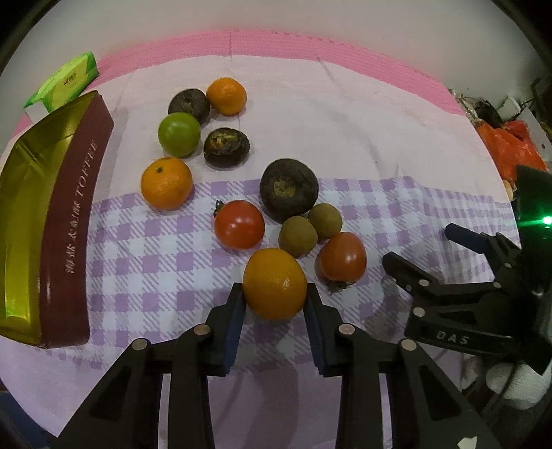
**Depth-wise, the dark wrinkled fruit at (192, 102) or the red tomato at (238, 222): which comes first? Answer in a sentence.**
Of the dark wrinkled fruit at (192, 102) and the red tomato at (238, 222), the one in front from the camera's view is the red tomato.

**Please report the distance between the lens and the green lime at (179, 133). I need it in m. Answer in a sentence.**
Looking through the camera, the green lime at (179, 133) is about 0.135 m away.

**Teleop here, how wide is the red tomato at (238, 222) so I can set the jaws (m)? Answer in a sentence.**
Side to side, the width of the red tomato at (238, 222) is about 0.031 m.

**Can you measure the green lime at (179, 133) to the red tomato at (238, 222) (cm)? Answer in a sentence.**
The vector from the green lime at (179, 133) to the red tomato at (238, 222) has a length of 8.7 cm.

